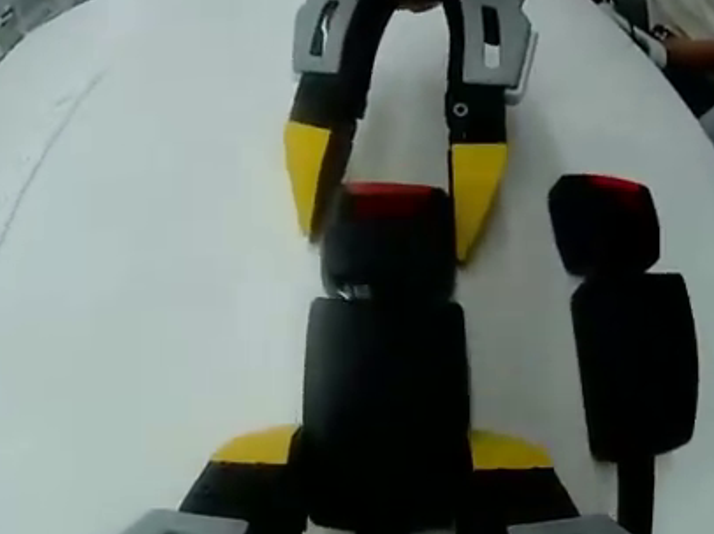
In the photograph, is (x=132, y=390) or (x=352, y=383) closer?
(x=352, y=383)

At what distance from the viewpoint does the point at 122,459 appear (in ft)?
0.38

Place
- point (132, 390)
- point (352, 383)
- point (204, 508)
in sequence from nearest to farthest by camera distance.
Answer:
point (204, 508), point (352, 383), point (132, 390)

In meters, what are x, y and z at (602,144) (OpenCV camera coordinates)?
(0.155, -0.077, 0.191)

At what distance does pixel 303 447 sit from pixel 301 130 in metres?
0.12

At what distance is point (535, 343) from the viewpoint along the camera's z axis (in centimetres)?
13.6

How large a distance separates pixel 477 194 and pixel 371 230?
4.5 cm

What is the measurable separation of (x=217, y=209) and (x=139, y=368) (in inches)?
3.24

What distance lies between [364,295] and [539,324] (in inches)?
3.00

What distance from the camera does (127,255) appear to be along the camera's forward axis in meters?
0.16

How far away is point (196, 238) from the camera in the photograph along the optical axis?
16.3cm

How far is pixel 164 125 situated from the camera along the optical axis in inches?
8.12

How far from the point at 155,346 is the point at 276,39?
243 mm

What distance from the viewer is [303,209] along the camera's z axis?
6.14 inches

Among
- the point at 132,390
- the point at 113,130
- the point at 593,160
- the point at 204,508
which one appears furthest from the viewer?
the point at 113,130

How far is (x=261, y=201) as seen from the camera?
172mm

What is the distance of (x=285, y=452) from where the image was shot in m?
0.09

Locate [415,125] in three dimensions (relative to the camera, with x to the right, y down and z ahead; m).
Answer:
(0.032, -0.079, 0.195)

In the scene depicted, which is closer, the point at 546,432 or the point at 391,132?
the point at 546,432

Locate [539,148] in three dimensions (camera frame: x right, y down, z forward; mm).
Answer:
(103, -67, 187)

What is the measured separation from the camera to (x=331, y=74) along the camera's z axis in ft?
0.45

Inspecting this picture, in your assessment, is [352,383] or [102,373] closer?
[352,383]

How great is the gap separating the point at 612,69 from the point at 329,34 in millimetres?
275
